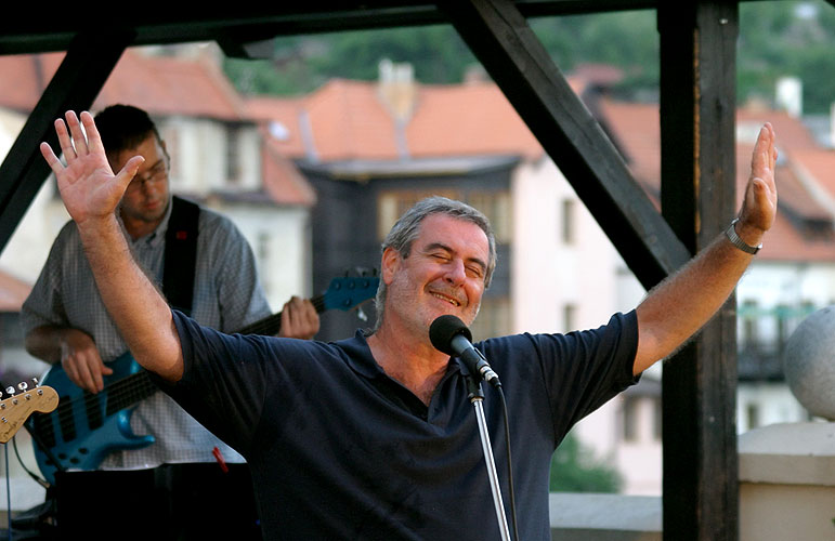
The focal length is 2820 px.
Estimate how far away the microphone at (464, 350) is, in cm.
553.5
